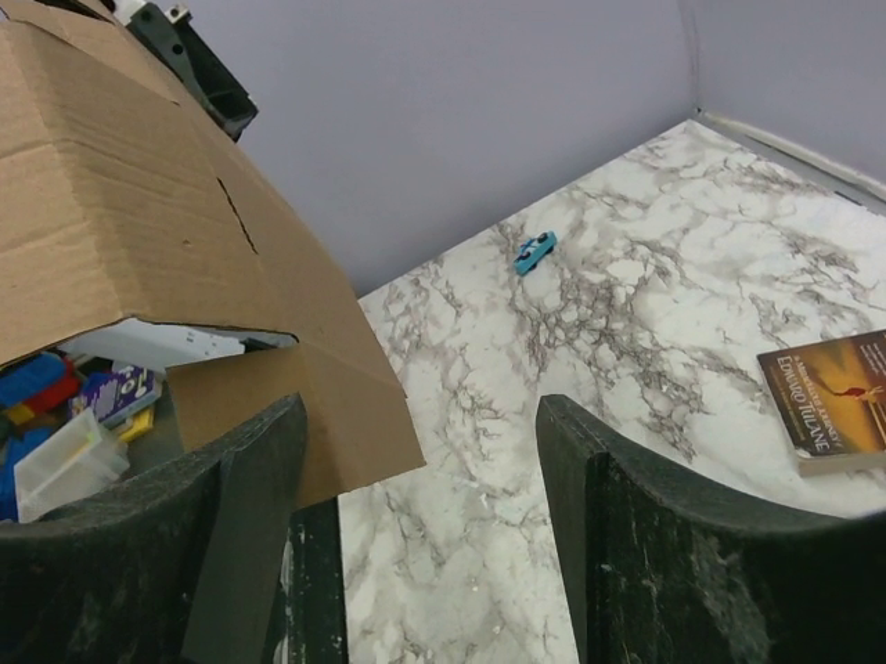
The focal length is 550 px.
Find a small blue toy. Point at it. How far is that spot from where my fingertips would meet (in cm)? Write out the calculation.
Where the fingertips would meet: at (420, 401), depth ≈ 14.9 cm
Small blue toy: at (533, 252), depth ≈ 80.0 cm
Ahead = object depth - fingertip depth = 80.0 - 14.9 = 65.1 cm
Right of the fingertips ≈ 13.6 cm
Down from the fingertips ≈ -13.9 cm
Straight-line distance = √(ahead² + right² + down²) = √(65.1² + 13.6² + (-13.9)²) = 67.9 cm
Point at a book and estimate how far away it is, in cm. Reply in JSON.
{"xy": [831, 401], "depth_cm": 46.5}
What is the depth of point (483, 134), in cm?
88.3
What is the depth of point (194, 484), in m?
0.084
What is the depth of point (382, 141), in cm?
85.5
